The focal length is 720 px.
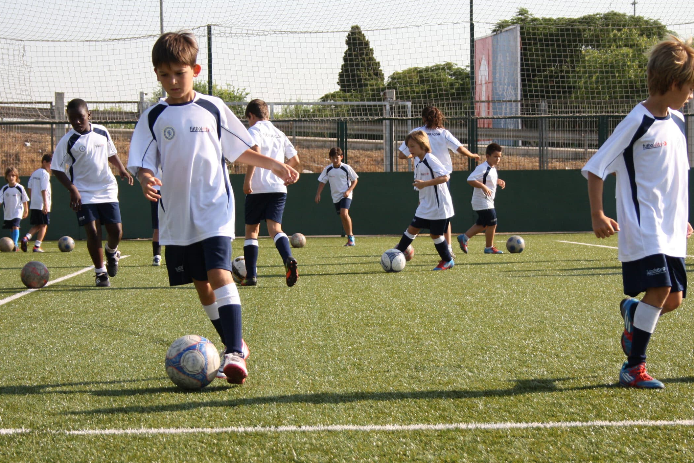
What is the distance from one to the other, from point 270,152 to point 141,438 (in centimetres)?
571

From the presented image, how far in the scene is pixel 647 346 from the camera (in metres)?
3.99

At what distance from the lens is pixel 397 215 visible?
17732 millimetres

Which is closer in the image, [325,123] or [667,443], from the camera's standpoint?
[667,443]

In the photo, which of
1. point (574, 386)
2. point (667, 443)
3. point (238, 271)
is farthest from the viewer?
point (238, 271)

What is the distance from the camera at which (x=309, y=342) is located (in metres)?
5.00

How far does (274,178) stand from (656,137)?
5153 millimetres

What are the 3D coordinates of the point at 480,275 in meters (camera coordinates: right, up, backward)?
(1.64, -0.54, -8.87)

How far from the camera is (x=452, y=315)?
5939 millimetres

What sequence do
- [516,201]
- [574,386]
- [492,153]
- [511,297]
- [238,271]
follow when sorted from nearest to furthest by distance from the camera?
1. [574,386]
2. [511,297]
3. [238,271]
4. [492,153]
5. [516,201]

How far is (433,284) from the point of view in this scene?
317 inches

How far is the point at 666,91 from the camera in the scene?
11.9ft

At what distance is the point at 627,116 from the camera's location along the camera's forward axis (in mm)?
3668

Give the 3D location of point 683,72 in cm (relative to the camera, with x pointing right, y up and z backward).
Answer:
(166, 78, -353)

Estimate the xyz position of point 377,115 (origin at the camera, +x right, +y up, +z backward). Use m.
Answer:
(0.83, 3.10, -19.44)

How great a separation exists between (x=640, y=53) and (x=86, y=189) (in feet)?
57.7

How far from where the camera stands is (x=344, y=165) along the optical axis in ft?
50.4

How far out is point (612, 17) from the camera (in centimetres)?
2257

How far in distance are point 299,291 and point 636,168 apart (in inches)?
181

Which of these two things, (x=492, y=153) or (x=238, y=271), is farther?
(x=492, y=153)

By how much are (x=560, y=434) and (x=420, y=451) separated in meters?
0.61

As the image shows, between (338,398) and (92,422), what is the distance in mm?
1139

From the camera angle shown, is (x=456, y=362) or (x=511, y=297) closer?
(x=456, y=362)
